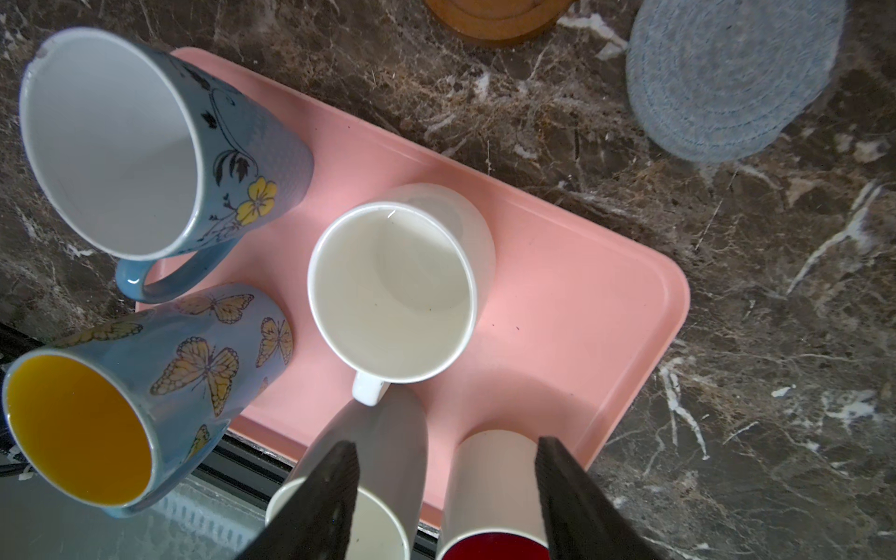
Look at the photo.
Approach-axis distance from fingertips to the white mug at pixel <402, 259>, please. Reply in plain English.
Estimated 0.15 metres.
Looking down from my wrist, is the blue-grey coaster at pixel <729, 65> off to my left?
no
Determine the left-right offset of the white mug at pixel <402, 259> from the fingertips. Reply in plain English.
0.03 metres to the left or so.
